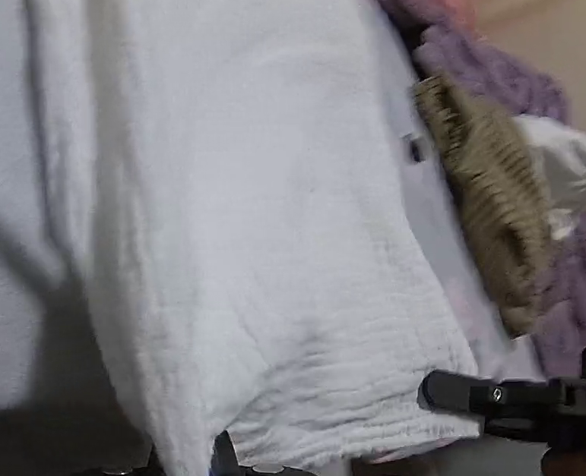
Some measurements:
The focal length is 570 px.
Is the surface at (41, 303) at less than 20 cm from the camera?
Yes
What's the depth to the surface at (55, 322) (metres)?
0.135 m
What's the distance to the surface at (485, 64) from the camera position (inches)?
34.4 in
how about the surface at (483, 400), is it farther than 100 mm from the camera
Yes
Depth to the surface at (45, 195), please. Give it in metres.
0.145 m
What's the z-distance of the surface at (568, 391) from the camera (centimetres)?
26.7 cm
